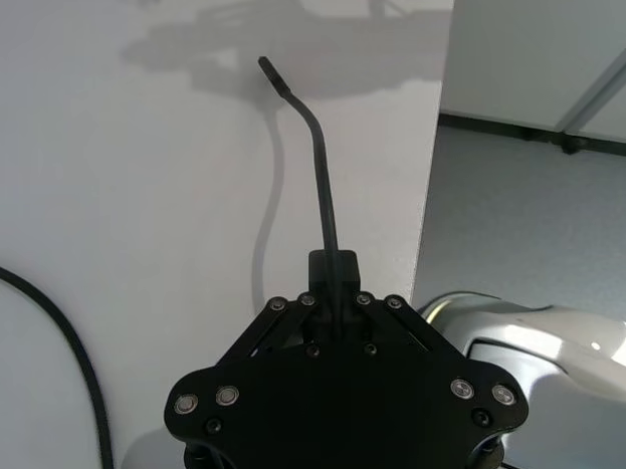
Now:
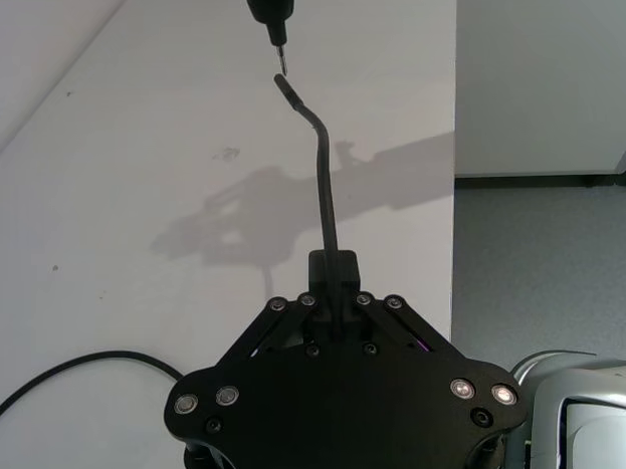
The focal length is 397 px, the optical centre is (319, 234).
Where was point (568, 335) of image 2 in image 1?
[480, 279]
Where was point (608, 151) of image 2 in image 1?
[555, 106]
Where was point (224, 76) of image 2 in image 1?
out of view
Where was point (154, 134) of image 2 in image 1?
out of view
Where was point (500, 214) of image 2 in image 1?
[442, 152]
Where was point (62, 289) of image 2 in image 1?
out of view
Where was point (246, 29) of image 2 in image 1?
out of view
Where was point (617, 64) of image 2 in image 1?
[593, 12]
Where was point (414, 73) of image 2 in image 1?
out of view
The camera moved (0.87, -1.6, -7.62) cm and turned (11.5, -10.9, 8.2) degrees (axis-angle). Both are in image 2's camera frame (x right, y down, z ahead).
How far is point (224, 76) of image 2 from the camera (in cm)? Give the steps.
In image 1: out of view, so can't triangulate
Depth ≈ 51.0 cm
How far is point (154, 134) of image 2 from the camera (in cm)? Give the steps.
In image 1: out of view, so can't triangulate
Depth ≈ 46.2 cm
